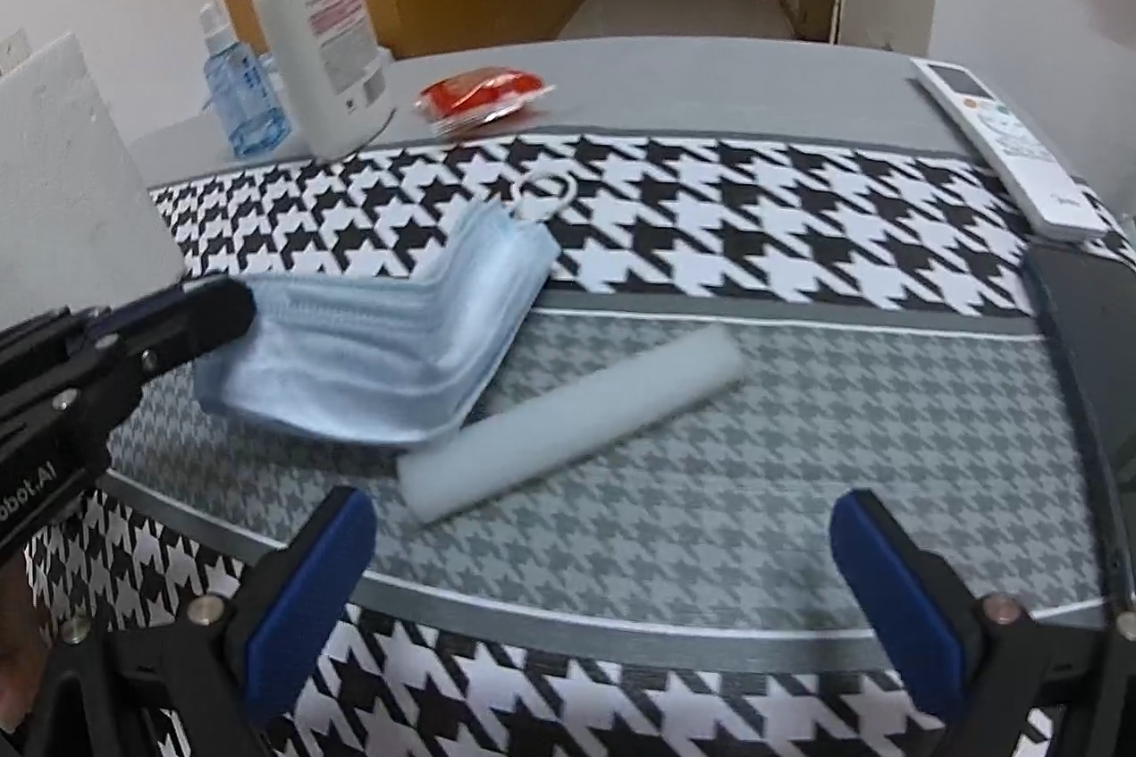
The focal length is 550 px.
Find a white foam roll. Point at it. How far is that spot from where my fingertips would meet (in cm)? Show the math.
Where the fingertips would meet: pixel (606, 485), depth: about 12.9 cm
White foam roll: pixel (583, 417), depth: about 15.4 cm
Forward = object depth - fingertip depth = 15.4 - 12.9 = 2.5 cm
Right of the fingertips: about -0.6 cm
Down from the fingertips: about -1.3 cm
Total distance = sqrt(forward^2 + right^2 + down^2) = sqrt(2.5^2 + (-0.6)^2 + (-1.3)^2) = 2.9 cm
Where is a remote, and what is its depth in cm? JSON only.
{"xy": [1059, 211], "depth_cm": 18.7}
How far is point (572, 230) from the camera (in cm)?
22.6
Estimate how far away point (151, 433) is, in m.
0.175
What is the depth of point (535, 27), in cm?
218.8
